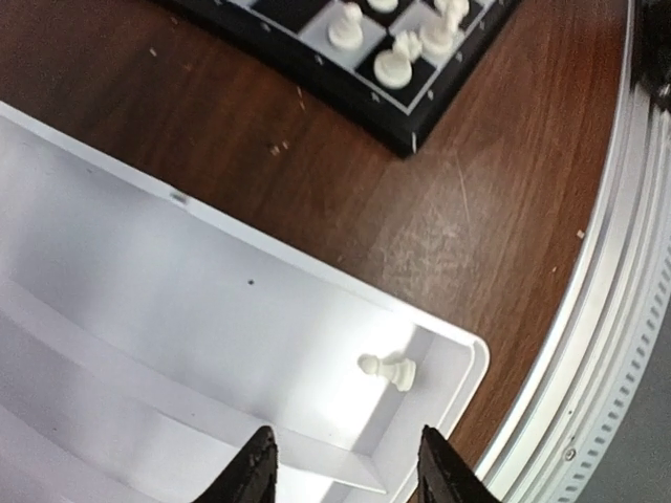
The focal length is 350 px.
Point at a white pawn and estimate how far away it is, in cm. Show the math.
Pixel: (399, 372)
Edge pixels: (365, 355), (413, 379)
Span in pixels = √((413 - 365)² + (379 - 355)²) = 54 px
Actual span ≈ 2.6 cm
Distance from the camera = focal length · actual span / span in pixels = 350 · 2.6 / 54 = 16.9 cm
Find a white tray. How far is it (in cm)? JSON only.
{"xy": [166, 330], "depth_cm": 14.9}
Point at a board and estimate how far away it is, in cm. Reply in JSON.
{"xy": [283, 31], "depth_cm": 14.1}
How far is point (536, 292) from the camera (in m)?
0.186
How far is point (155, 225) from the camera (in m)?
0.147
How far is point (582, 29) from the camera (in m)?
0.192
